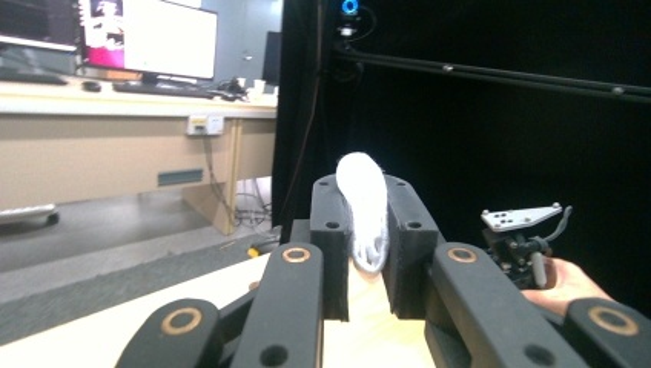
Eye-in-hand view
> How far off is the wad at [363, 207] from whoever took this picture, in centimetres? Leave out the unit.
9.4
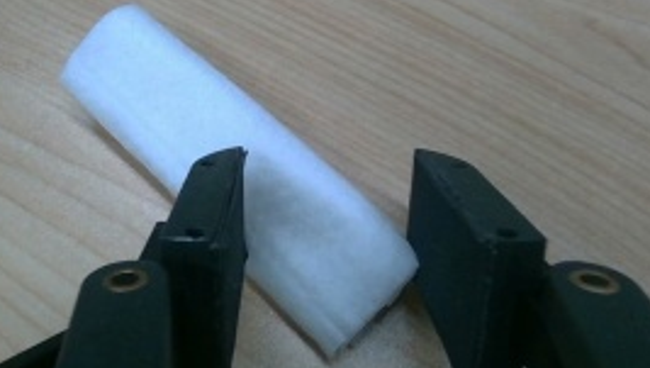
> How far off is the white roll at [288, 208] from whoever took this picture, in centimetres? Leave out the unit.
9.0
